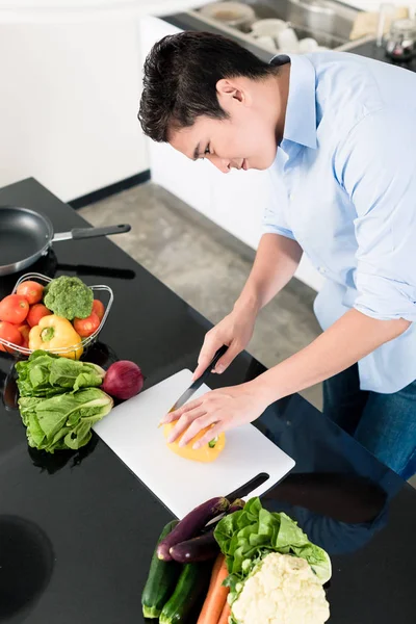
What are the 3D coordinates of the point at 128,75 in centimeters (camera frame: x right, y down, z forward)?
(-42, -125, 352)

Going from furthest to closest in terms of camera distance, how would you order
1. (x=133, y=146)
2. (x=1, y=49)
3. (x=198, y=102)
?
(x=133, y=146), (x=1, y=49), (x=198, y=102)

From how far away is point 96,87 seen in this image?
3.44 m

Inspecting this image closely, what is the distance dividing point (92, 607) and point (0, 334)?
0.65 m

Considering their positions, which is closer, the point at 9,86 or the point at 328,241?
the point at 328,241

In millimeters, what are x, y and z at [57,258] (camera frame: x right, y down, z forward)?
(-407, -145, 1799)

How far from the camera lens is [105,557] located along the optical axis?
116cm

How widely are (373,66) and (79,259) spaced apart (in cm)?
93

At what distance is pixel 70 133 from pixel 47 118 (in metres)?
0.16

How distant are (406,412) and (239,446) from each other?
0.48 m

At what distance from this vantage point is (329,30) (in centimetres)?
312

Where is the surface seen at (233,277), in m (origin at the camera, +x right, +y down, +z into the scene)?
(0.13, -0.17, 3.29)

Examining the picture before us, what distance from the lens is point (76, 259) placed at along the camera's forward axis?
180 centimetres

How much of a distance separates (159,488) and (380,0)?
265 cm

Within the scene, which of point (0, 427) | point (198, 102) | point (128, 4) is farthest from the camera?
point (0, 427)

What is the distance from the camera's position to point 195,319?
164cm

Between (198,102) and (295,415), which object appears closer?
(198,102)

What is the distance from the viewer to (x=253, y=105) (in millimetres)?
1186

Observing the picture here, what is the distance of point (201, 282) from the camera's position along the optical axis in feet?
10.7

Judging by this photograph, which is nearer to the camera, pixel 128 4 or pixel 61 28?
pixel 128 4

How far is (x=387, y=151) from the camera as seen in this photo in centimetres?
111

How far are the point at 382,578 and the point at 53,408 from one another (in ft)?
2.20

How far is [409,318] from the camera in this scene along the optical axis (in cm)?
124
